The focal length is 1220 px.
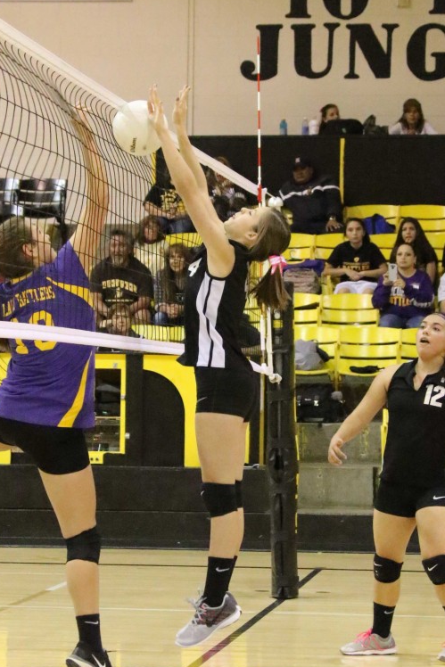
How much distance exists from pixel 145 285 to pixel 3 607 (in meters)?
2.46

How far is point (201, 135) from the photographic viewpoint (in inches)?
619

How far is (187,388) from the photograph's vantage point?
408 inches

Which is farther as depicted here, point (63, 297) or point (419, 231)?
point (419, 231)

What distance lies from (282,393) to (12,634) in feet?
7.57

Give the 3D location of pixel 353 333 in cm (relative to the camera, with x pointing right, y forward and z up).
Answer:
(127, 1185, 0)

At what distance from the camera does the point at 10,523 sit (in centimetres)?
1033

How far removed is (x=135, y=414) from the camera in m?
10.3

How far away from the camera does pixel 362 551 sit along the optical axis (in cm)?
1009

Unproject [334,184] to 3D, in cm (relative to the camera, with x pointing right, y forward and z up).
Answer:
(130, 1413, 173)

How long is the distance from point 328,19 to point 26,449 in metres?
12.4

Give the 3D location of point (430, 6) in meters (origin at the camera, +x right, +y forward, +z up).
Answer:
(2.71, 15.93, 4.26)

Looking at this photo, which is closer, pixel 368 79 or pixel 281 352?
pixel 281 352

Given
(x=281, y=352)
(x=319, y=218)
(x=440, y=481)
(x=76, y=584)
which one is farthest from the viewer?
(x=319, y=218)

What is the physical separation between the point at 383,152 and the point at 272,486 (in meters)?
7.63

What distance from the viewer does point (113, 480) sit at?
10279 mm

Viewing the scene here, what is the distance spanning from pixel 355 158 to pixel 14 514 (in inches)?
257

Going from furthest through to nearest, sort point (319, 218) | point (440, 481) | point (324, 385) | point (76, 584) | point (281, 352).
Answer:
1. point (319, 218)
2. point (324, 385)
3. point (281, 352)
4. point (440, 481)
5. point (76, 584)

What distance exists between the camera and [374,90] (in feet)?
52.4

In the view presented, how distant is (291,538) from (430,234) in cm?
727

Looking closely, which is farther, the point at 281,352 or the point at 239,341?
the point at 281,352

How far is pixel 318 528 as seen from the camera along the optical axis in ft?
33.3

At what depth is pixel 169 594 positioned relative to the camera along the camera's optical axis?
7.92 m
